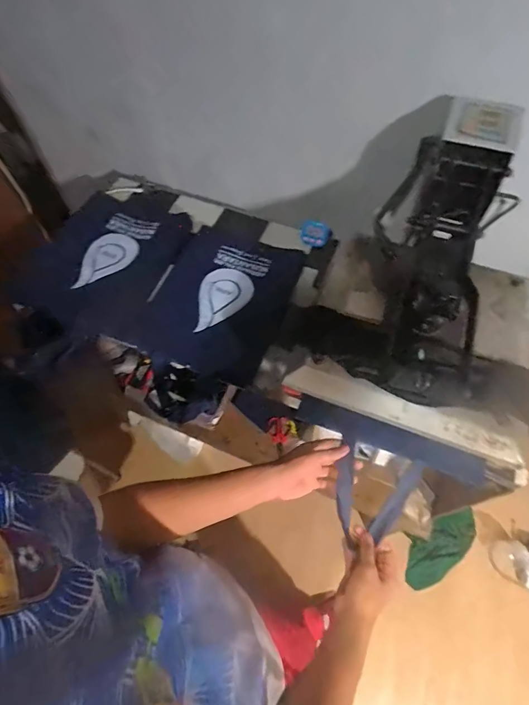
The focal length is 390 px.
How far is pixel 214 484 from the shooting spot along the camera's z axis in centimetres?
54.5

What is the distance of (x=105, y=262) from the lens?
995mm

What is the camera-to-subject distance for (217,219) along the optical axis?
1.092 meters

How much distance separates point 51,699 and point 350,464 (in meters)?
0.463

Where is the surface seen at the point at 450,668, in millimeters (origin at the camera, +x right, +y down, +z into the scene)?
(630, 1073, 1309)

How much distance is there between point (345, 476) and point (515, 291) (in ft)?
1.551

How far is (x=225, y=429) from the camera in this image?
1278 millimetres

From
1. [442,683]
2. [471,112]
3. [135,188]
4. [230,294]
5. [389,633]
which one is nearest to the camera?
[471,112]

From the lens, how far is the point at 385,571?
1.795 ft

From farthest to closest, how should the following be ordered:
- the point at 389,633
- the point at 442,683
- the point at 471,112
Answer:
the point at 389,633 > the point at 442,683 > the point at 471,112

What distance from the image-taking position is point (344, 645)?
47.6 centimetres

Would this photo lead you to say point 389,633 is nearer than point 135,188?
No

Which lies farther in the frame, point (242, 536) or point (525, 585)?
point (525, 585)

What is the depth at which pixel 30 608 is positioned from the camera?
0.240 metres

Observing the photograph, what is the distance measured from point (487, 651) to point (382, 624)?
13.97 inches

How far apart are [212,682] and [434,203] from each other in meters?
0.848

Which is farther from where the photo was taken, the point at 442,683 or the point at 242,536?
the point at 442,683

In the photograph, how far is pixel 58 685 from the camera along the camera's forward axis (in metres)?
0.222

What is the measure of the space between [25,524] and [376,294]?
614 mm

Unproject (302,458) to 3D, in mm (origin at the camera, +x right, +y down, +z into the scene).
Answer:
(56, 156, 567)

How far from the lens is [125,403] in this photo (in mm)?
1382

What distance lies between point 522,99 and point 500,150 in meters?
0.392

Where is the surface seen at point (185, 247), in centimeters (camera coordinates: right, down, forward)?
(-21.5, -28.6, 105.0)
